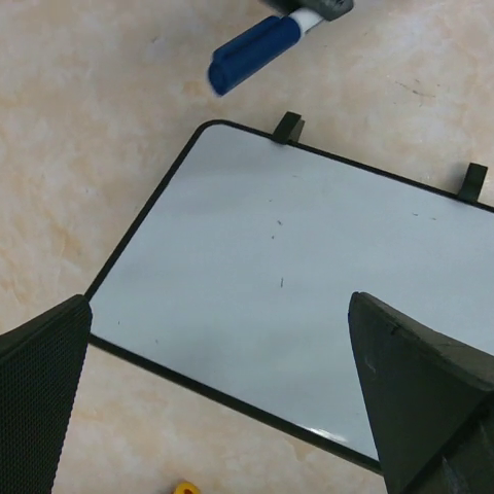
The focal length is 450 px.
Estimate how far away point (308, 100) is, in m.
0.38
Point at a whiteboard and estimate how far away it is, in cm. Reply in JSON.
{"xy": [280, 228], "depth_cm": 30.8}
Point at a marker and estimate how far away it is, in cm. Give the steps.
Pixel: (265, 41)
Edge pixels: (250, 29), (272, 60)
Apparent size = sqrt((272 - 250)^2 + (60 - 29)^2) = 38 px
True size: about 1.4 cm
Distance = focal length * true size / apparent size = 450 * 1.4 / 38 = 16.6 cm
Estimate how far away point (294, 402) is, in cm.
24.2
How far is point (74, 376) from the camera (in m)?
0.13
